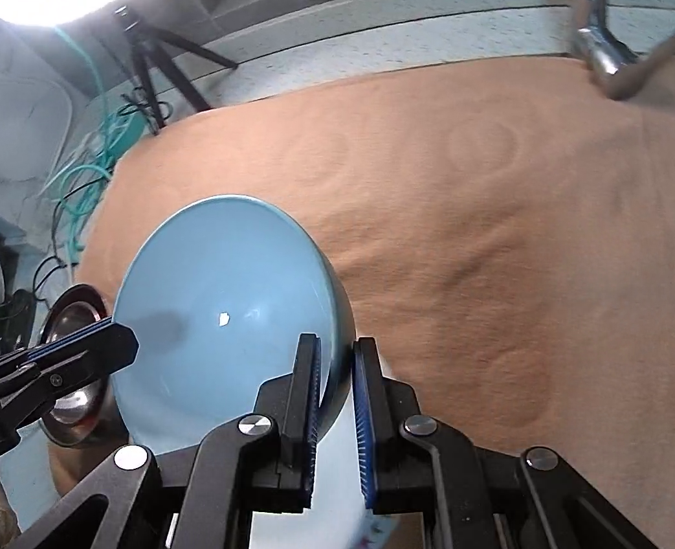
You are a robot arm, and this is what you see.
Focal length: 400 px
In this photo, of the surface at [151, 325] and the surface at [81, 461], the more distant one is the surface at [81, 461].
Of the two, the surface at [431, 467] and the surface at [466, 21], the one nearest the camera is the surface at [431, 467].
The distance from the camera to the surface at [13, 182] is 49 cm.
Of the surface at [26, 152] and the surface at [601, 217], the camera is closer to the surface at [601, 217].
The distance from the surface at [431, 467] to the surface at [601, 217] is 22 cm.
Taking depth into account, the surface at [13, 182] and the surface at [466, 21] are 70 cm apart.
The 3D distance between the surface at [81, 461] and the surface at [26, 152] comes to 51 cm.
